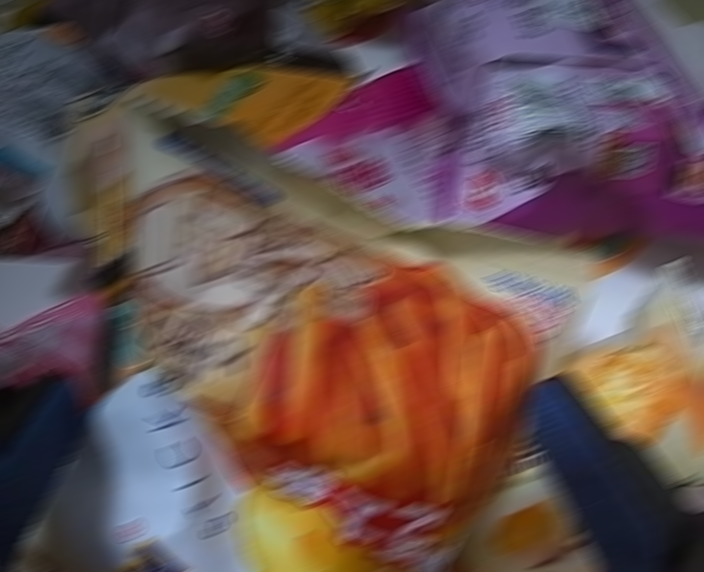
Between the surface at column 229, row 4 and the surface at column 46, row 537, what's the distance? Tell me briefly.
approx 187 mm
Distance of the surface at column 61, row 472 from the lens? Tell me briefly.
94 mm or so.
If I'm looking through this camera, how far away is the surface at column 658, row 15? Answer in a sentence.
It's 187 mm away.
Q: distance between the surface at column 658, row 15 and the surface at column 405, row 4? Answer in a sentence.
It comes to 118 mm.
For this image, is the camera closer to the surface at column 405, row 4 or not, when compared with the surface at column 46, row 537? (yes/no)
no
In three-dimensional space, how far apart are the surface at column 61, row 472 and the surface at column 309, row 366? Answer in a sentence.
That's roughly 63 mm.
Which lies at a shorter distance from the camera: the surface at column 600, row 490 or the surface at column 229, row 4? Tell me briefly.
Looks like the surface at column 600, row 490.
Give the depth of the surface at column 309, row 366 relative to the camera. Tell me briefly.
Estimated at 74 mm.
